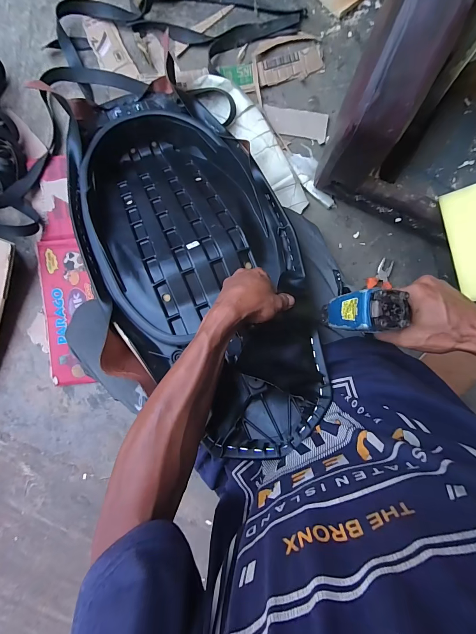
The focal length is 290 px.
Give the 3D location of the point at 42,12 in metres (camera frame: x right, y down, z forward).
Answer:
(-0.485, -0.757, 0.730)

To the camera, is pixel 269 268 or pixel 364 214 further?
pixel 364 214

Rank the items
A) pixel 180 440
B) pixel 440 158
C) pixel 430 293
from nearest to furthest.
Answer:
pixel 180 440, pixel 430 293, pixel 440 158

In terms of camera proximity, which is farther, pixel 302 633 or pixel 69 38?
pixel 69 38

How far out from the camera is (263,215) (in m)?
0.533

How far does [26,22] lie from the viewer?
28.85 inches

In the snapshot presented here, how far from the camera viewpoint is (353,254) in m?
0.730

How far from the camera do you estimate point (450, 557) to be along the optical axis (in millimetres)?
166

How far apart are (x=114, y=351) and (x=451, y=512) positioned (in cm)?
41.4

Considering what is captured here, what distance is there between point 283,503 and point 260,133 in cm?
72.9

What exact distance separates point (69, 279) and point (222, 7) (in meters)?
0.766

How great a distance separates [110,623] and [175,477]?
0.102m

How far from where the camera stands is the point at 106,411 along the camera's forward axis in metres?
0.759

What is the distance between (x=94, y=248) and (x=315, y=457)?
18.43 inches

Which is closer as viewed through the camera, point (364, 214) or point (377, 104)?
point (377, 104)

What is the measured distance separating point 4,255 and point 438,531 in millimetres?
853

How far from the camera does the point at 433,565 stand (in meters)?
0.165

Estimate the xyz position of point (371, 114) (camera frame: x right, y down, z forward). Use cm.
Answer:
(17.7, -26.8, 38.9)

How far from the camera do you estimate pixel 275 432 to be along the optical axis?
0.412 meters

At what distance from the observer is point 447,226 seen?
553 millimetres

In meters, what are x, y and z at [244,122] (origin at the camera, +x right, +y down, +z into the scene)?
(0.015, -0.456, 0.689)

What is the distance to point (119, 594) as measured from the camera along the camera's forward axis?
8.36 inches

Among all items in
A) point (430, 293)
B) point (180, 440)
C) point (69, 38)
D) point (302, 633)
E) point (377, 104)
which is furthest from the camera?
point (69, 38)
